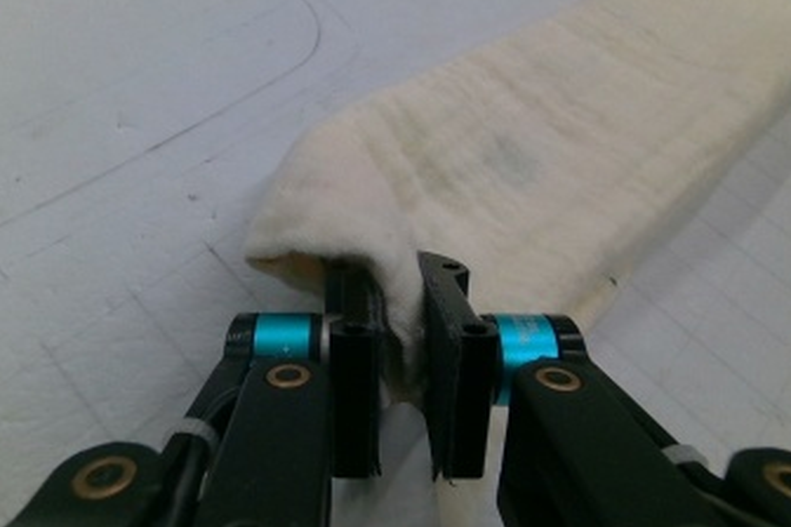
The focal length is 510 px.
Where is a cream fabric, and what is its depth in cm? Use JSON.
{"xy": [552, 156], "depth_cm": 13.7}
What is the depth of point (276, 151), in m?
0.138
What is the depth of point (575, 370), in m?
0.072
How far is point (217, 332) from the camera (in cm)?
11.2
